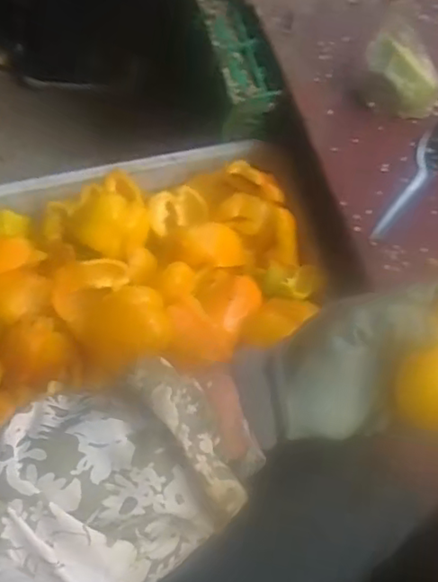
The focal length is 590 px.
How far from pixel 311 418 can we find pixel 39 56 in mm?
1163

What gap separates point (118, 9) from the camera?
1.243m

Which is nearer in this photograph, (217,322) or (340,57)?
(217,322)

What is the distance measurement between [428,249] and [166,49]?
2.682 feet

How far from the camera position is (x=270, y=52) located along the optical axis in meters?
0.803

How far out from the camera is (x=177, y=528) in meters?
0.347

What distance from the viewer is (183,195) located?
767mm

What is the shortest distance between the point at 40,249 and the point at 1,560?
55.0cm

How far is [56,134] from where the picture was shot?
4.330 ft

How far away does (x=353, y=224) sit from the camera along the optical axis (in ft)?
2.141

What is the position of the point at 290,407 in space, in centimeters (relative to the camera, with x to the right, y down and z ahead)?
(4.2, 6.9, 34.0)

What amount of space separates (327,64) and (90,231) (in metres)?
0.354

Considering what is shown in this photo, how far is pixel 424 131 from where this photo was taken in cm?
70.6

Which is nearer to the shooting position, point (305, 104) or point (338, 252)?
point (338, 252)

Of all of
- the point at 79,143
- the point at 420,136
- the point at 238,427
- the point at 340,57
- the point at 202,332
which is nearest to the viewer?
the point at 238,427

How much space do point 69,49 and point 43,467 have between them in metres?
1.151

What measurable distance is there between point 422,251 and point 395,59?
0.221 m

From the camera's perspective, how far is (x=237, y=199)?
73.5cm

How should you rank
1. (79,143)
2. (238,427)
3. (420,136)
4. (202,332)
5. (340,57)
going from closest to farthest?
(238,427)
(202,332)
(420,136)
(340,57)
(79,143)

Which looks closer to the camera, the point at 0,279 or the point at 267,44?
the point at 0,279

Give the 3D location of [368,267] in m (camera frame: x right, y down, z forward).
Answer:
(0.156, -0.022, 0.633)

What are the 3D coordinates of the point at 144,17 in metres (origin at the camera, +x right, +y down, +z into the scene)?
(-0.142, -0.509, 1.241)

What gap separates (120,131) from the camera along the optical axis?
1340 millimetres
